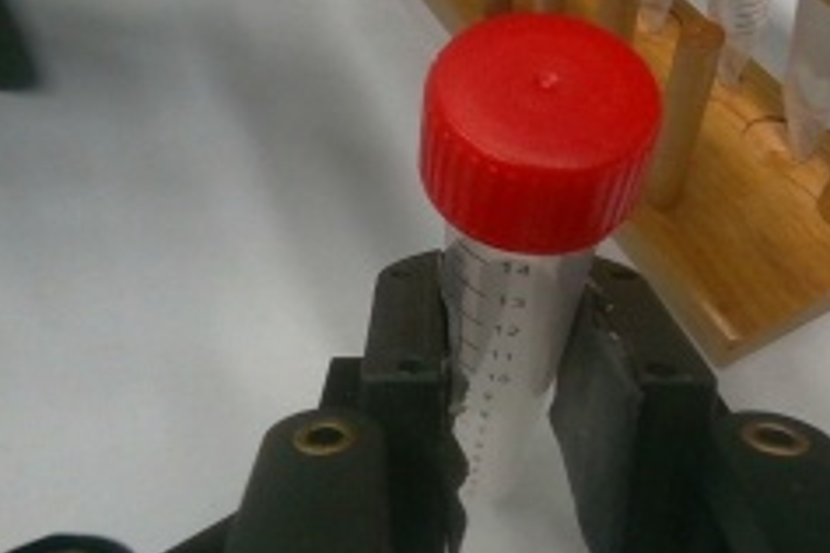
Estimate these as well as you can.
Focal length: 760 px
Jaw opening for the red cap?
16 mm
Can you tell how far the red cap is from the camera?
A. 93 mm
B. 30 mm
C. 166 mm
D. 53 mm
D.
